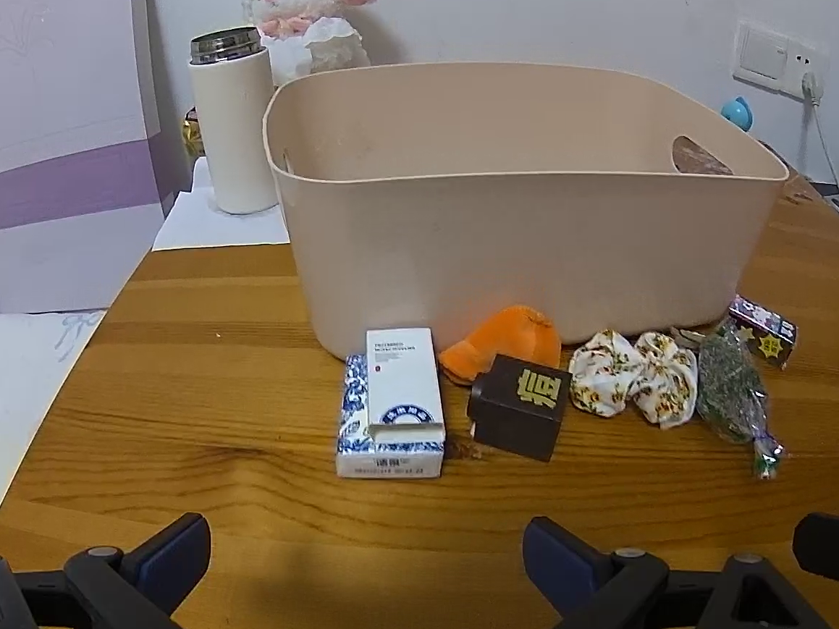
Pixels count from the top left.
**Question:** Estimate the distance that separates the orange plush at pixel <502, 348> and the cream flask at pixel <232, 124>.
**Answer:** around 27.7 centimetres

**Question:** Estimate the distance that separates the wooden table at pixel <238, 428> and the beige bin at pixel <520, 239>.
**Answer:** around 16.7 centimetres

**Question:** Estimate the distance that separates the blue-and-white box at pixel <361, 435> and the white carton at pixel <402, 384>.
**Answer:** around 2.9 centimetres

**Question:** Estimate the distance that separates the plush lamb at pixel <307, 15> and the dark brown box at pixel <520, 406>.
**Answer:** around 49.4 centimetres

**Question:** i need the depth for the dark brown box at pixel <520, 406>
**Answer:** around 23.3 centimetres

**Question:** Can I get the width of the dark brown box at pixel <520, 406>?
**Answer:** around 4.3 centimetres

